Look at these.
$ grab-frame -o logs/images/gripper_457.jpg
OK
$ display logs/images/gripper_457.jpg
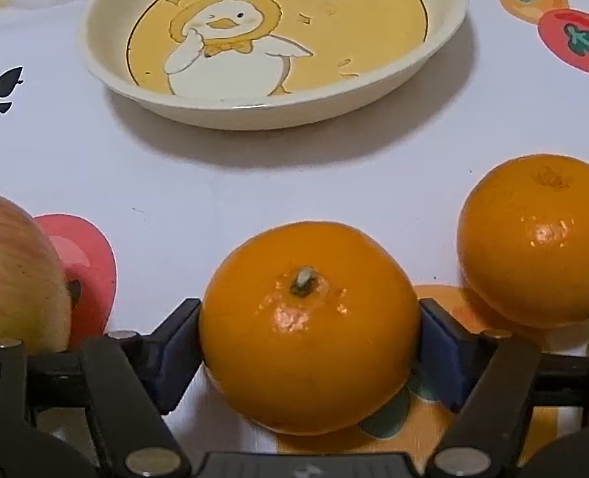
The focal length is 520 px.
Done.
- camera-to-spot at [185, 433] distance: 15.7 cm.
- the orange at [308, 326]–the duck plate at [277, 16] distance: 20.7 cm.
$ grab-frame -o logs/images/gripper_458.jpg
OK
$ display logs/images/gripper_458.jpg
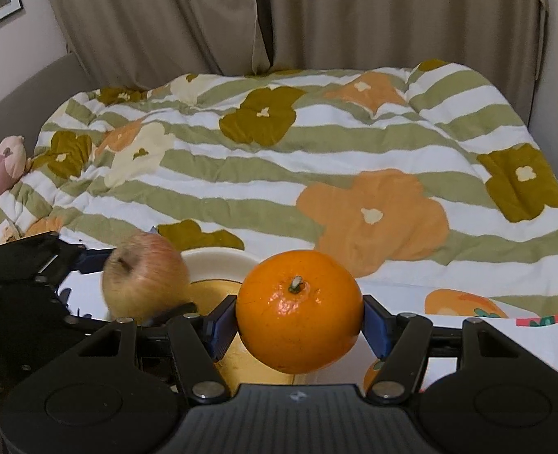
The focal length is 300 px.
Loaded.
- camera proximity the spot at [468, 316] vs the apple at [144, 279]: The apple at [144, 279].
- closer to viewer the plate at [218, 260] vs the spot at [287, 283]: The spot at [287, 283].
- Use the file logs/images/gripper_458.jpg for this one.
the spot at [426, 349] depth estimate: 7.1 cm.
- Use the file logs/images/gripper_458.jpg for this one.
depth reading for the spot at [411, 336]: 7.8 cm.
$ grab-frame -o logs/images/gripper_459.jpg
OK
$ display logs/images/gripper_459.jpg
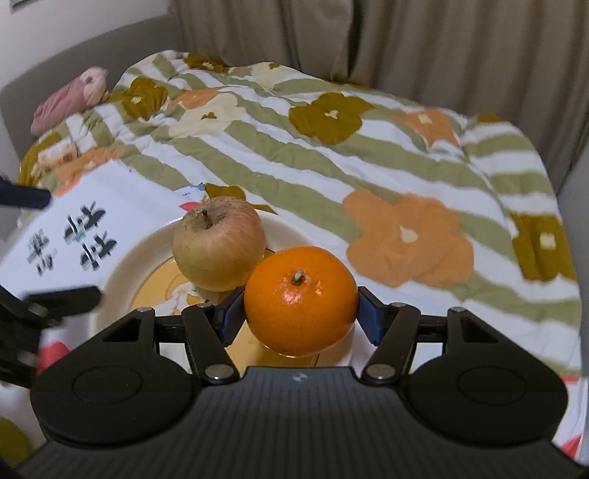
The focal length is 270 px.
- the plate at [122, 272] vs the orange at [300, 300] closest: The orange.
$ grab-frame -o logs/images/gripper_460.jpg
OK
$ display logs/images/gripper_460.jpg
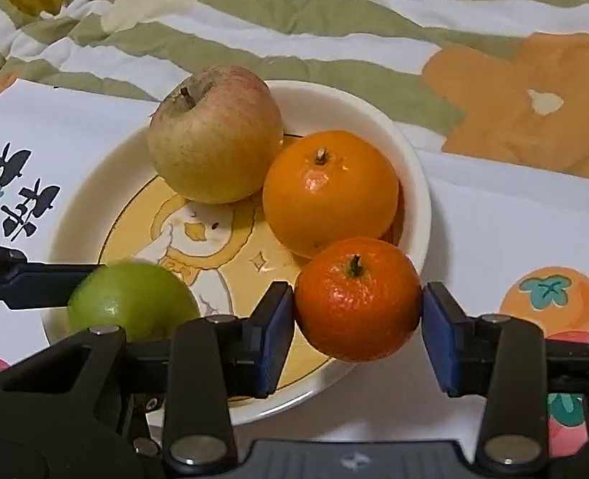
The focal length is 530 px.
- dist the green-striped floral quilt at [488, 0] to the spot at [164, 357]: 66.4 cm.
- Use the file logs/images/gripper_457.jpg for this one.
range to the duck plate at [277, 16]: 26.6 cm.
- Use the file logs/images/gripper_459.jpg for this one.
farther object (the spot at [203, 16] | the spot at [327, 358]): The spot at [203, 16].
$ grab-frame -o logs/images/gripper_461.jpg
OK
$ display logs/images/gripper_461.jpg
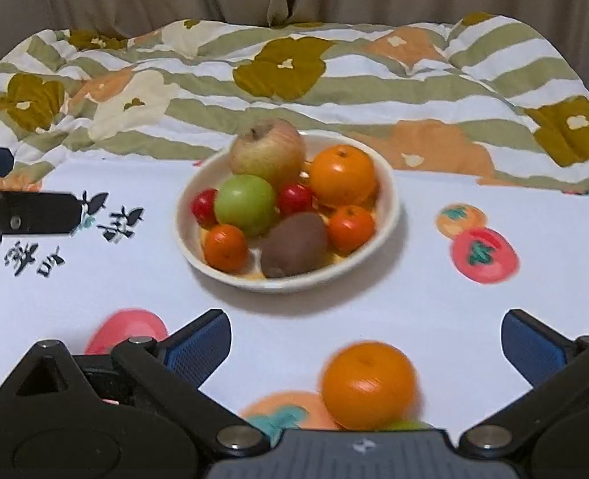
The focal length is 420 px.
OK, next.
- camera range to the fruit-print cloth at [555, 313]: 27.7 cm.
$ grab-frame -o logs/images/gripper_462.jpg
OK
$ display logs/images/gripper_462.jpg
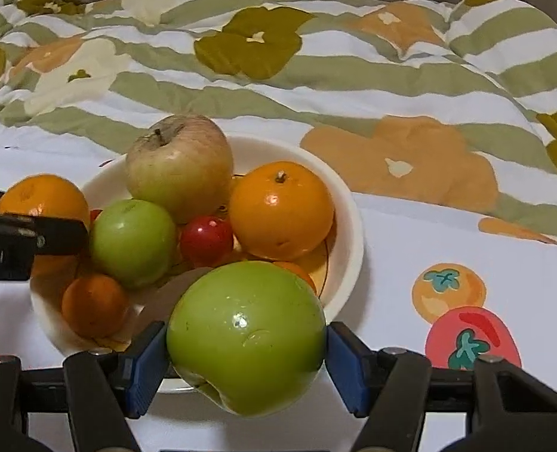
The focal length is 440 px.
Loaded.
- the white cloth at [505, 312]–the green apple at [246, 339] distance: 19.3 cm.
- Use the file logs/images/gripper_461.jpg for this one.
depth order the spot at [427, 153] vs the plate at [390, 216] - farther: The spot at [427, 153].
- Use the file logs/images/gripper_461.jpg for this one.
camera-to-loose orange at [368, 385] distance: 22.5 cm.
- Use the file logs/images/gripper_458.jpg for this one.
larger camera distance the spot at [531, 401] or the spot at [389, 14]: The spot at [389, 14].
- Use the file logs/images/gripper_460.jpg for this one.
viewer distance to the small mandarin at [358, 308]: 13.2 cm.
